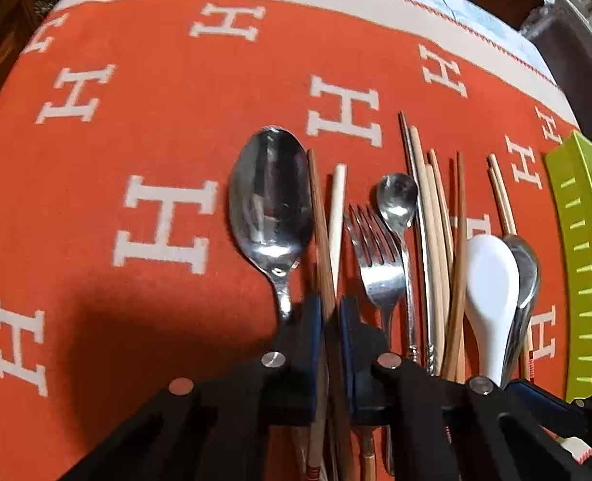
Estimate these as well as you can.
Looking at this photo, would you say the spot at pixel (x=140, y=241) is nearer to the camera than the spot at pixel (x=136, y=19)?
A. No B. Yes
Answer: B. Yes
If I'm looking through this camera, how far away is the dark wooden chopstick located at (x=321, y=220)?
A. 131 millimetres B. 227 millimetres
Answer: A. 131 millimetres
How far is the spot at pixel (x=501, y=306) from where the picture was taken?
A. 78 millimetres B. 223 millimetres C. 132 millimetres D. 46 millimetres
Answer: C. 132 millimetres
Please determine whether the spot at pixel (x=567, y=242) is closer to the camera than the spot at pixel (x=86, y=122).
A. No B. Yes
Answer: A. No
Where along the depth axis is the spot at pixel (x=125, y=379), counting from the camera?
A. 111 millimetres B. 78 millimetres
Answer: A. 111 millimetres
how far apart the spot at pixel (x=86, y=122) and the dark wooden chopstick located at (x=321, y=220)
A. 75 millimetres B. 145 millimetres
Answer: B. 145 millimetres
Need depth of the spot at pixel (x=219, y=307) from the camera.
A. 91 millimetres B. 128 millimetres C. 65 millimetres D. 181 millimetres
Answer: B. 128 millimetres
